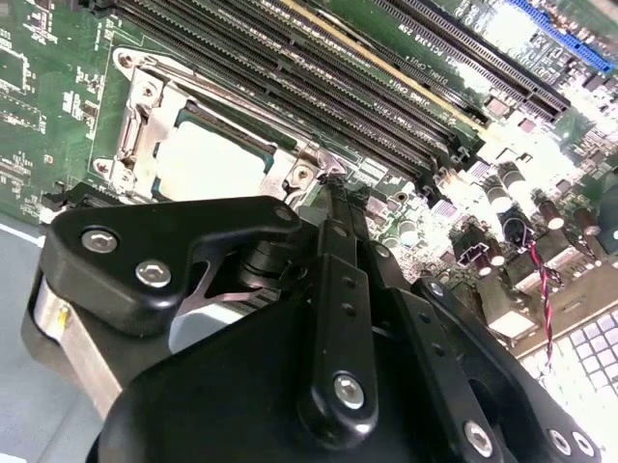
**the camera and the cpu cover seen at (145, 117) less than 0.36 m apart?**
Yes

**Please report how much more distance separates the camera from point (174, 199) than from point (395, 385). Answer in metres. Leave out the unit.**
0.101

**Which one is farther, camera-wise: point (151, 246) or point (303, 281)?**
point (303, 281)

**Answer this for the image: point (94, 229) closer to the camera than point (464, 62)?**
Yes

